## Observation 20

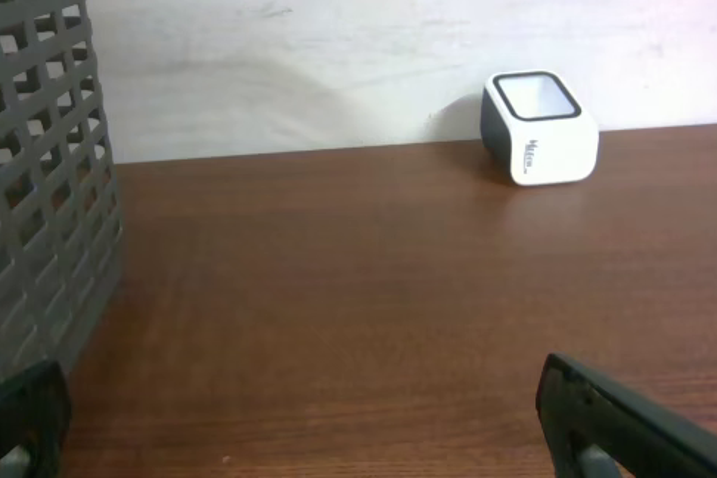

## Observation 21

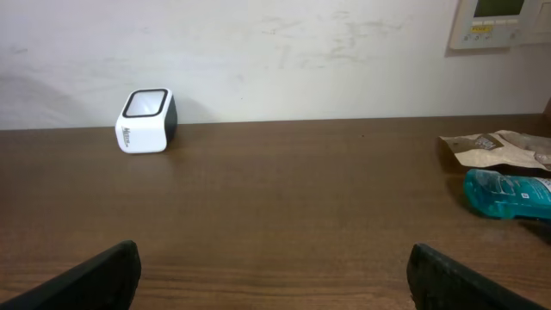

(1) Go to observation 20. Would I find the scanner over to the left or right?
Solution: right
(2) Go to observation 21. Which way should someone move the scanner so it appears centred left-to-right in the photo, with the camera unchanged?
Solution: right
